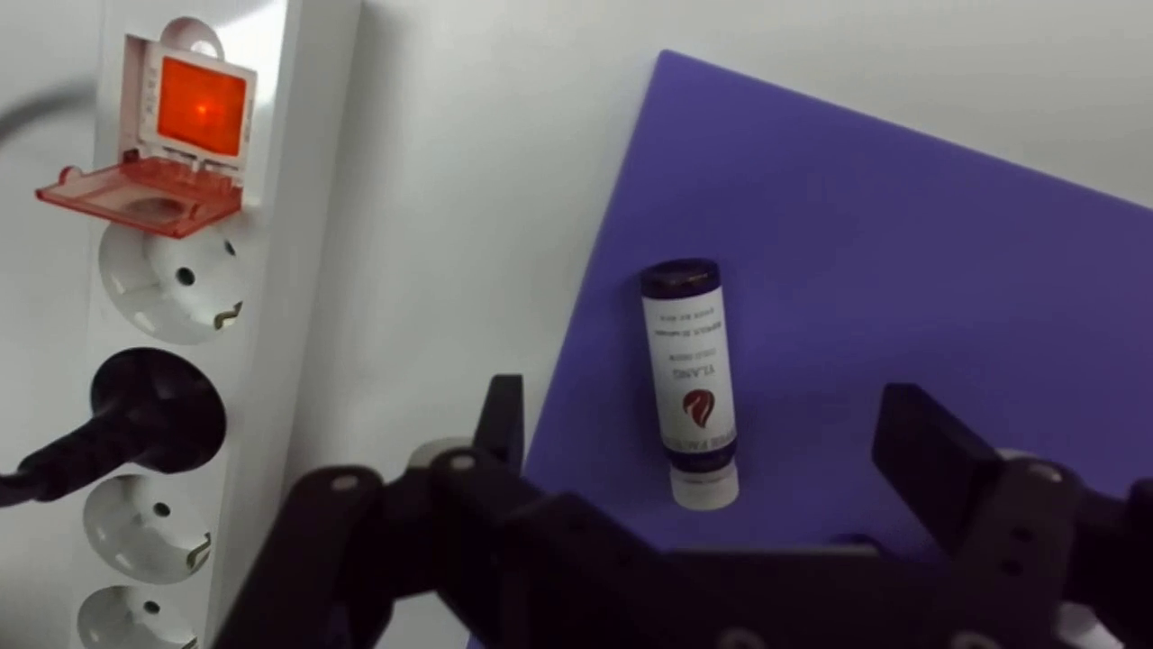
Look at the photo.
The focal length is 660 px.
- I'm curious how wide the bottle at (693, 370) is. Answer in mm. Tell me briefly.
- The span of the bottle at (693, 370) from edge to edge is 24 mm.
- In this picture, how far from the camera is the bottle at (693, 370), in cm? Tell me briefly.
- The estimated depth of the bottle at (693, 370) from the camera is 19.6 cm.
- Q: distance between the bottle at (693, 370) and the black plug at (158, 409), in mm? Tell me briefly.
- The straight-line distance between the bottle at (693, 370) and the black plug at (158, 409) is 151 mm.
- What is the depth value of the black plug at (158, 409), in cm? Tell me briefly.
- Looking through the camera, the black plug at (158, 409) is about 18.2 cm away.
